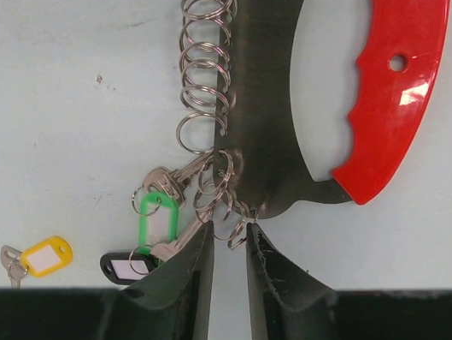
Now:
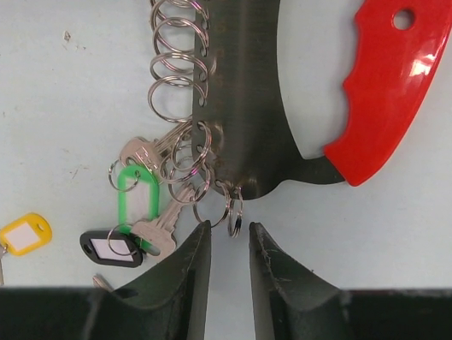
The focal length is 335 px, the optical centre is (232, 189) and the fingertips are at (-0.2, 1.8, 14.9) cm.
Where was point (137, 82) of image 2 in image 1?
[161, 118]
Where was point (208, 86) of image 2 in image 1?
[228, 118]
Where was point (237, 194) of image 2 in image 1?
[254, 214]
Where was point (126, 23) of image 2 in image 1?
[154, 68]
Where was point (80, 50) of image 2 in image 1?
[110, 90]
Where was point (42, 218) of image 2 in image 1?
[64, 241]
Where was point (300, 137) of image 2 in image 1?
[311, 162]
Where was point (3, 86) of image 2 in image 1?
[36, 120]
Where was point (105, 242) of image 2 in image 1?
[126, 263]
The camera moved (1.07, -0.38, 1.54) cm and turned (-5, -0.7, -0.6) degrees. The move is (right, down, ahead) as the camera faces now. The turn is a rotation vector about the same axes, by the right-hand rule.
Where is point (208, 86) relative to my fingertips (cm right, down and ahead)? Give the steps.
In image 1: (228, 118)
Lens distortion: small
Corrected for the turn = (228, 118) rotated by (5, 0.7, 0.6) degrees = (233, 87)
Shift in x = 233 - 208 = 25 px
Pixels from centre = 233 - 232 = 1 px
Depth = (focal length * move right - pixels from centre * move ahead) / shift = (335 * 1.07 - 1 * 1.54) / 25 = (358.45 - 1.54) / 25 = 356.91 / 25 = 14.3 cm
Right of the camera = (x - centre x) * depth / focal length = (208 - 232) * 14.3 / 335 = -1.0 cm
Down from the camera = (y - centre y) * depth / focal length = (86 - 189) * 14.3 / 335 = -4.4 cm
Offset = (right, down, depth) - fingertips = (-1.0, -4.4, 14.3) - (-0.2, 1.8, 14.9) = (-0.8, -6.2, -0.6) cm
Would the fingertips close on that exact spot? no
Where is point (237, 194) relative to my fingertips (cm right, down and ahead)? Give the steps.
In image 1: (254, 214)
Lens distortion: small
Corrected for the turn = (254, 214) rotated by (5, 0.7, 0.6) degrees = (258, 185)
Shift in x = 258 - 237 = 21 px
Pixels from centre = 258 - 232 = 26 px
Depth = (focal length * move right - pixels from centre * move ahead) / shift = (335 * 1.07 - 26 * 1.54) / 21 = (358.45 - 40.04) / 21 = 318.41 / 21 = 15.2 cm
Right of the camera = (x - centre x) * depth / focal length = (237 - 232) * 15.2 / 335 = 0.2 cm
Down from the camera = (y - centre y) * depth / focal length = (194 - 189) * 15.2 / 335 = 0.2 cm
Offset = (right, down, depth) - fingertips = (0.2, 0.2, 15.2) - (-0.2, 1.8, 14.9) = (0.4, -1.6, 0.3) cm
Would the fingertips close on that exact spot? maybe
